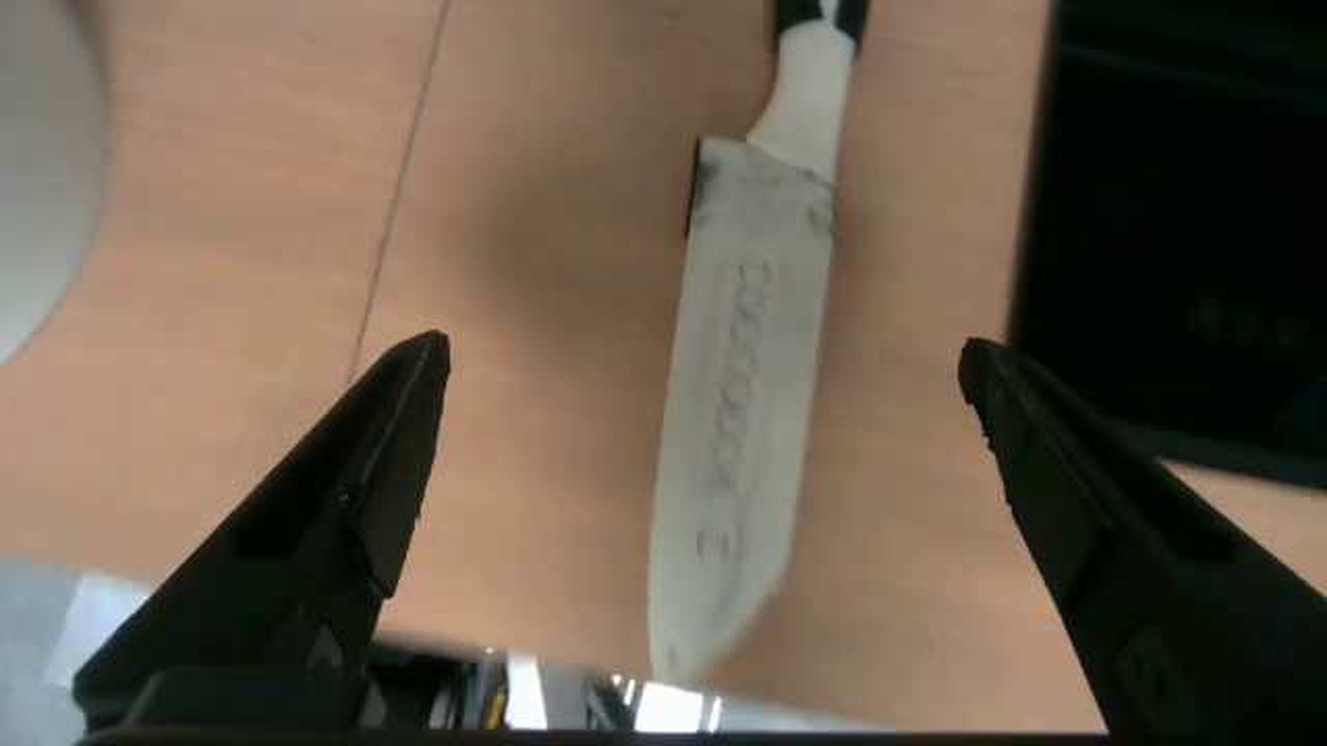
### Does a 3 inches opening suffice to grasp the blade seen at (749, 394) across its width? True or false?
True.

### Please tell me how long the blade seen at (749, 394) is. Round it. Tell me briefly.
It's 6 inches long.

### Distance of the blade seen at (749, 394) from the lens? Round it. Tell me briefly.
About 8 inches from the camera.

